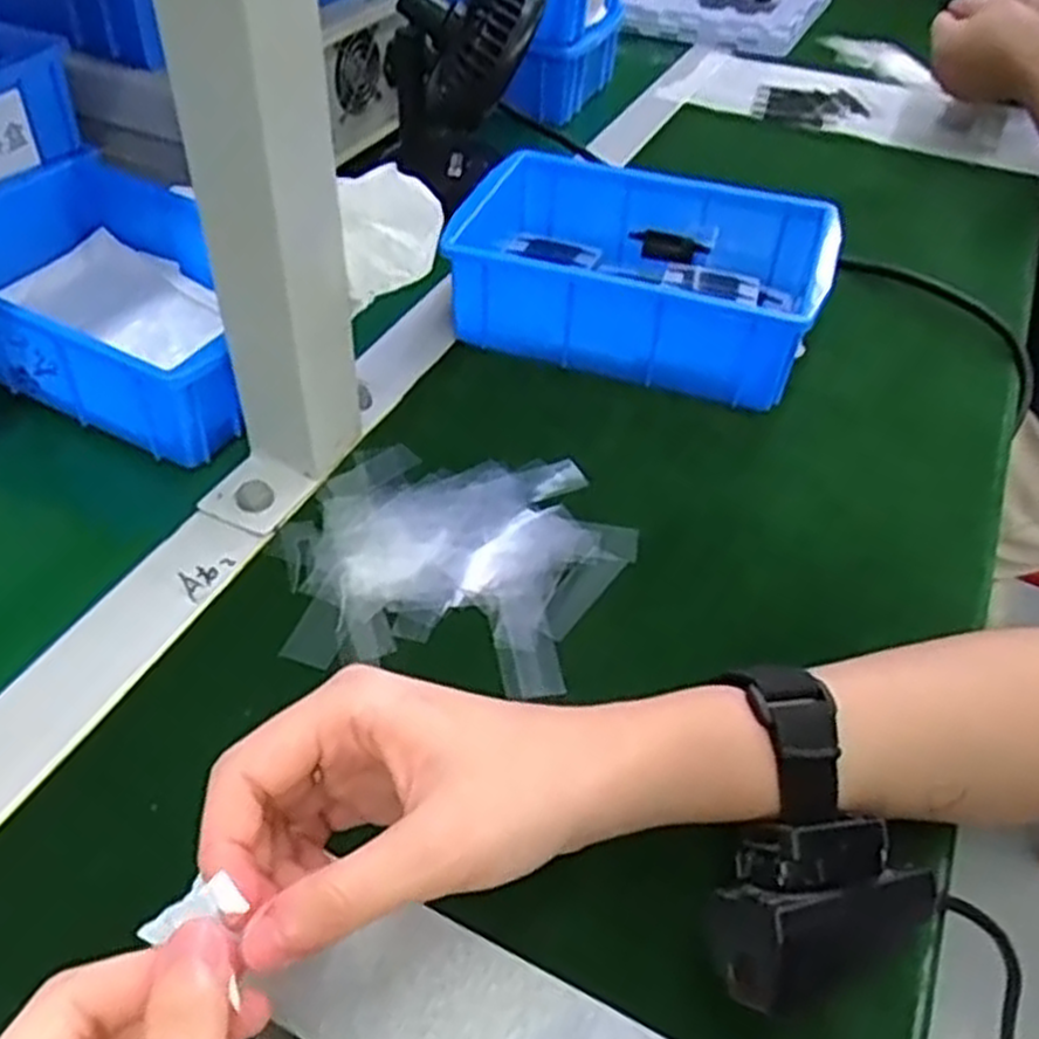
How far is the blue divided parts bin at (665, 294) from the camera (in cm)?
55.3
